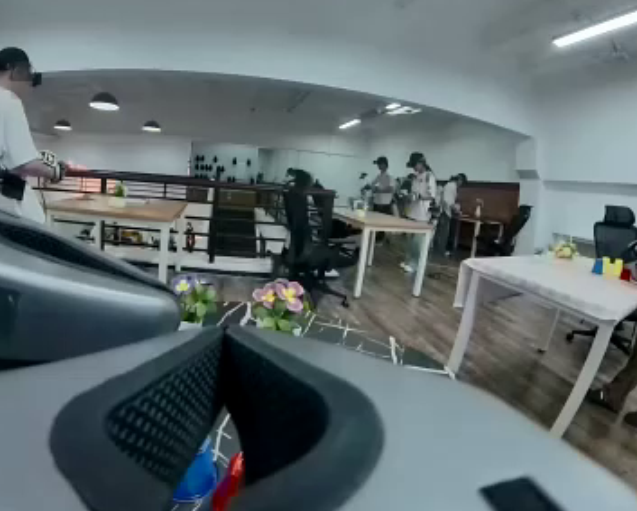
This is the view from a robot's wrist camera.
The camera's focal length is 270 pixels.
Question: Guess how far point (203, 253) is from the lens. Reply in plain English.
Answer: Somewhere near 2.92 m.

Question: Please give distance of point (203, 253) from point (311, 154). Reply in plain English.
Answer: roughly 2.95 m

Question: If you measured from the camera, would point (311, 154) or point (60, 320) be closer? Reply in plain English.
Answer: Point (60, 320) is closest.

Question: Compute the depth difference, point (195, 150) minus point (286, 35). Reply in plain English.
Answer: 1.89 m more distance.

Question: What depth would a depth sensor at the camera report for point (405, 62)? Reply in plain English.
Answer: Roughly 2.81 m from the viewpoint.

Question: the camera and point (477, 201) less than 9.4 m apart?
Answer: yes

